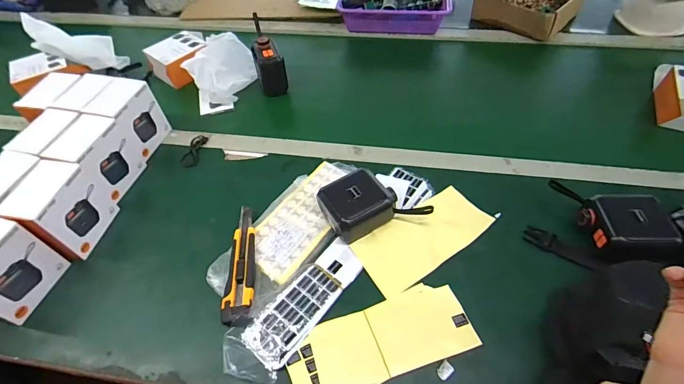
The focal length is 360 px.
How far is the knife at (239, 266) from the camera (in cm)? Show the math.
Edges: (250, 209), (228, 326)
True span parallel to the image plane ≈ 17.1 cm
Span in pixels = √((250 - 228)² + (326 - 209)²) = 119 px
Distance from the camera = focal length · true span / span in pixels = 360 · 17.1 / 119 = 51.7 cm
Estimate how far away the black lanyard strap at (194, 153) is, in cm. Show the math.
Edges: (203, 135), (185, 168)
True span parallel to the image plane ≈ 7.0 cm
Span in pixels = √((203 - 185)² + (168 - 135)²) = 38 px
Distance from the camera = focal length · true span / span in pixels = 360 · 7.0 / 38 = 66.3 cm
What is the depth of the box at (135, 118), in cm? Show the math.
Edges: (101, 90), (165, 137)
True span parallel to the image plane ≈ 14.5 cm
Span in pixels = √((165 - 101)² + (137 - 90)²) = 79 px
Distance from the camera = focal length · true span / span in pixels = 360 · 14.5 / 79 = 66.1 cm
